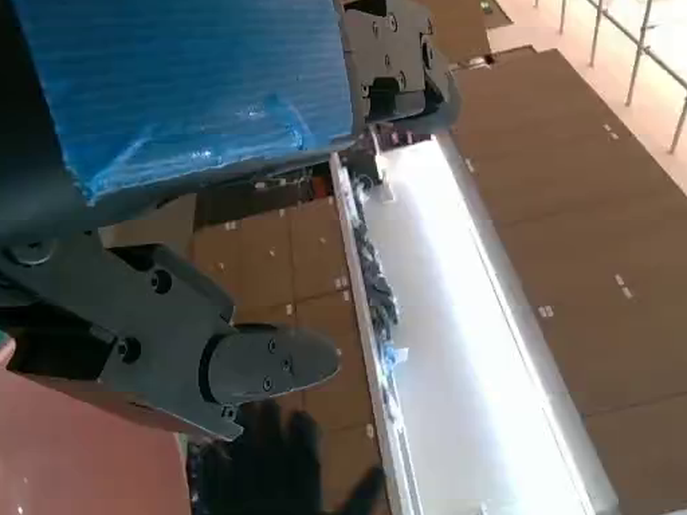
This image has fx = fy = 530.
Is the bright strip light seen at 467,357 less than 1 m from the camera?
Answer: no
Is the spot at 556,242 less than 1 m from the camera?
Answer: no
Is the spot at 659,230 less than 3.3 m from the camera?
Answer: yes
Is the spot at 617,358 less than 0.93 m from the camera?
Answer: no
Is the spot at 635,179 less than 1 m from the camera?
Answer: no
